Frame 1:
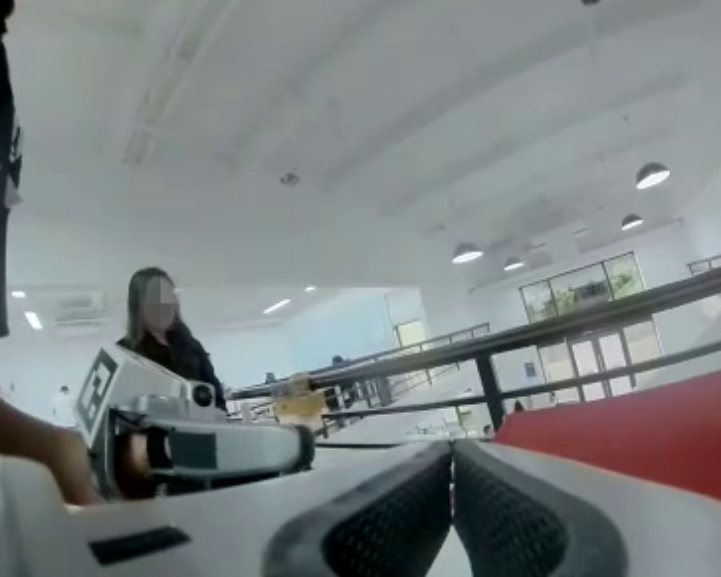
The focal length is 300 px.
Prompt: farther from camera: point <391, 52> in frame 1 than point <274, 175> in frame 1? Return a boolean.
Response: false

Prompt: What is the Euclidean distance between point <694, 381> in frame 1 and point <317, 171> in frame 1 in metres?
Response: 4.57

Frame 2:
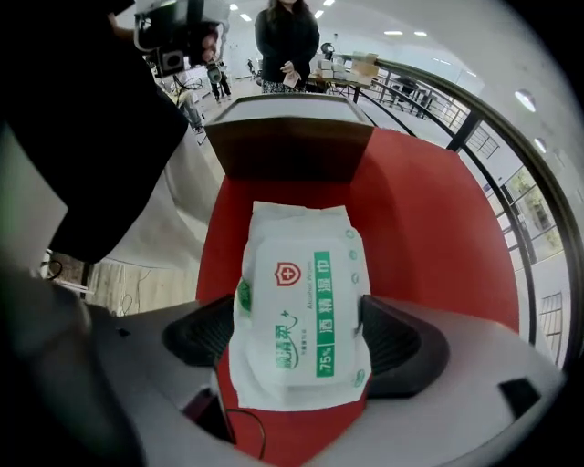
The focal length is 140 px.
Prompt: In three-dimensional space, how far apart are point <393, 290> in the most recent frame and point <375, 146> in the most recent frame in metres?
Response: 0.32

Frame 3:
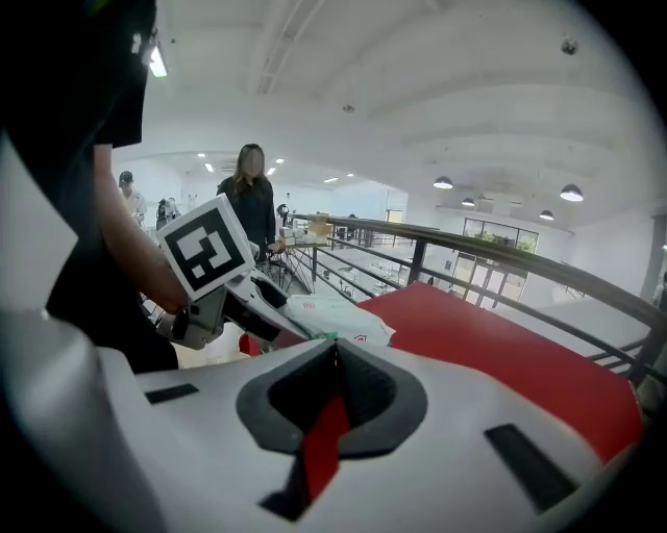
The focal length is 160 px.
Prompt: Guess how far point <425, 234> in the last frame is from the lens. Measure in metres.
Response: 0.82

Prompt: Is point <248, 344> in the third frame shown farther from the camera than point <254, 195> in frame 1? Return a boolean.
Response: false

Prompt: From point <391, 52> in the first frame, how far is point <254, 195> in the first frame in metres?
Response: 2.75

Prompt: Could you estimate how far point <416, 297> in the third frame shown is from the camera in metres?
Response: 0.63

